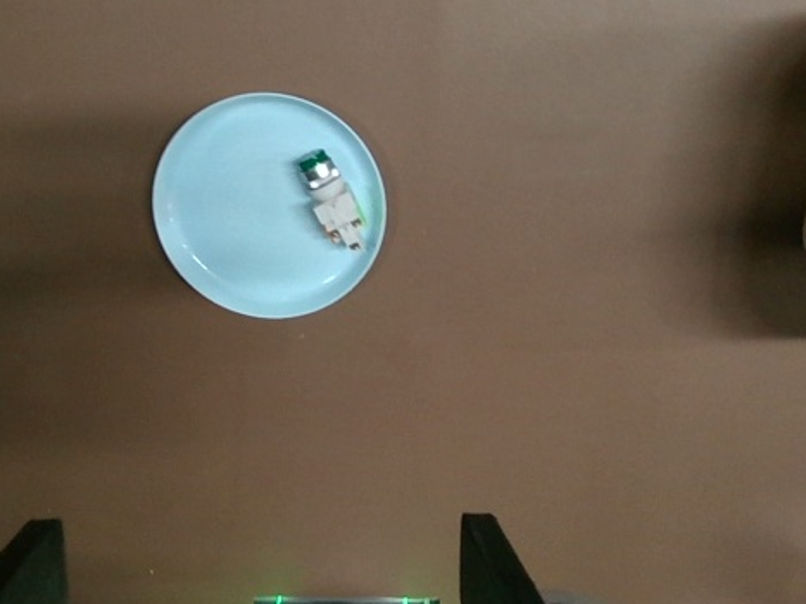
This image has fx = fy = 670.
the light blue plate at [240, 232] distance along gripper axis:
39 centimeters
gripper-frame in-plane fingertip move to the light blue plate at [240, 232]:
left: 5 centimeters, up: 7 centimeters
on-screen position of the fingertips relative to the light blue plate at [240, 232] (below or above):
below
